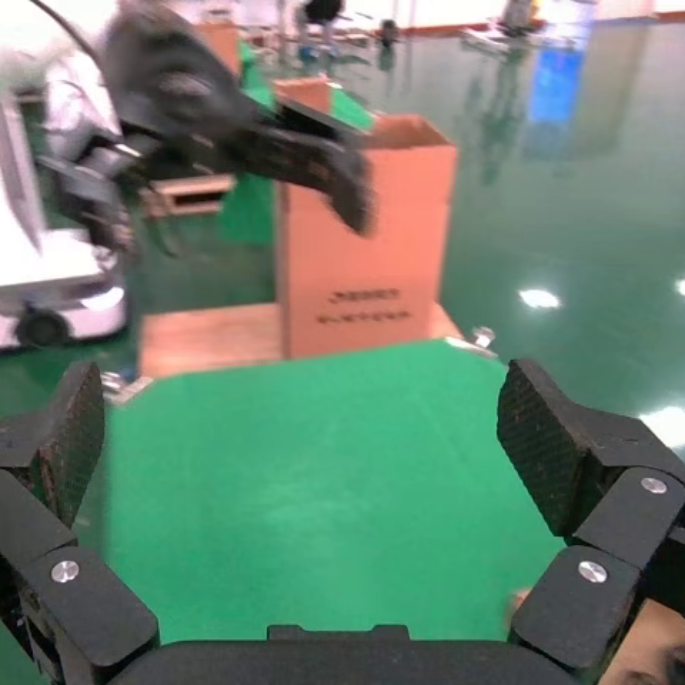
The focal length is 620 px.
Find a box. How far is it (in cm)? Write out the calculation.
Position in the image: (360, 281)
Edges: (277, 236), (445, 236)
Size in the image = 445 - 277 = 168 px
True size ≈ 41.8 cm
Distance = focal length * true size / size in the image = 620 * 41.8 / 168 = 154.3 cm
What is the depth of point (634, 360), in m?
2.046
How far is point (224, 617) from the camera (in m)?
0.628
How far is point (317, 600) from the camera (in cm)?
63.9
